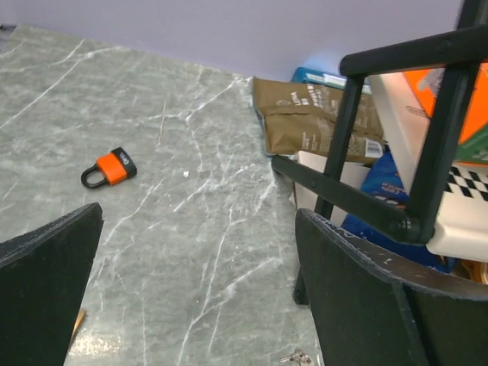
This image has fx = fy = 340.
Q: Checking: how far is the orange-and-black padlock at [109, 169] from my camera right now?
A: 46.4 cm.
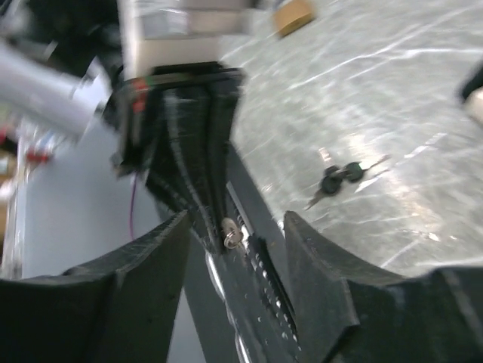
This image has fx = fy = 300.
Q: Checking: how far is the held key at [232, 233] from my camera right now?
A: 20.6 cm.
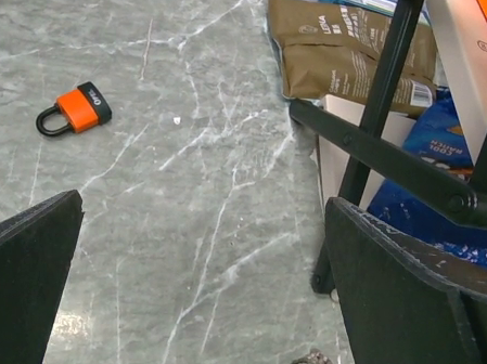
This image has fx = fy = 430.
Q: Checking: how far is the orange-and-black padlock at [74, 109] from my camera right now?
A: 43.5 cm.
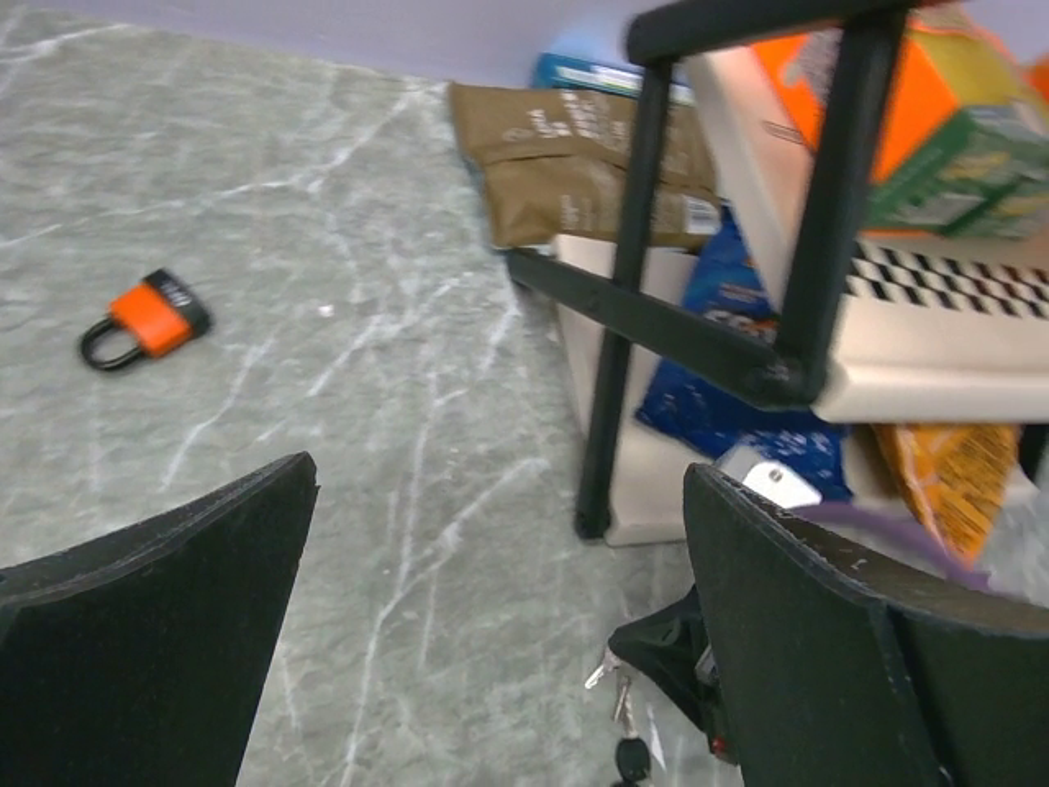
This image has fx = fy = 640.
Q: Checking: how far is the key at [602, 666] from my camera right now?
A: 40.8 cm.
